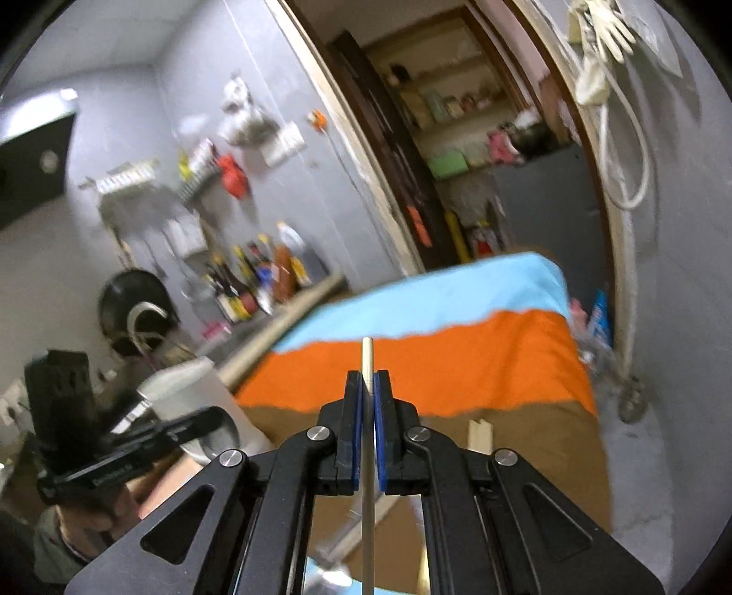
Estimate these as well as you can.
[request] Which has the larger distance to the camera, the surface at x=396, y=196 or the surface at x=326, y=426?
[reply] The surface at x=396, y=196
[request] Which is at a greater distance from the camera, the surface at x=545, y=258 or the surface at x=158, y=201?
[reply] The surface at x=158, y=201
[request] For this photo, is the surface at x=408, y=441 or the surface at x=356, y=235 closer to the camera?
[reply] The surface at x=408, y=441
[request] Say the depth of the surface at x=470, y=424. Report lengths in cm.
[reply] Approximately 20.9 centimeters
